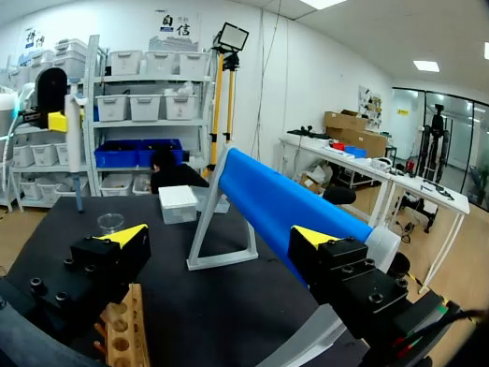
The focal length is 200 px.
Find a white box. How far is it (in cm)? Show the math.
Position in the image: (178, 199)
Endpoints: (161, 206), (197, 201)
Size in the image = sqrt((197 - 161)^2 + (206 - 201)^2) = 36 px
Real size ≈ 10.6 cm
Distance from the camera = focal length * real size / size in the image = 200 * 10.6 / 36 = 58.9 cm
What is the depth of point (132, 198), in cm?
67.5
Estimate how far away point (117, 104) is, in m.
1.50
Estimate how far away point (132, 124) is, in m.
1.61
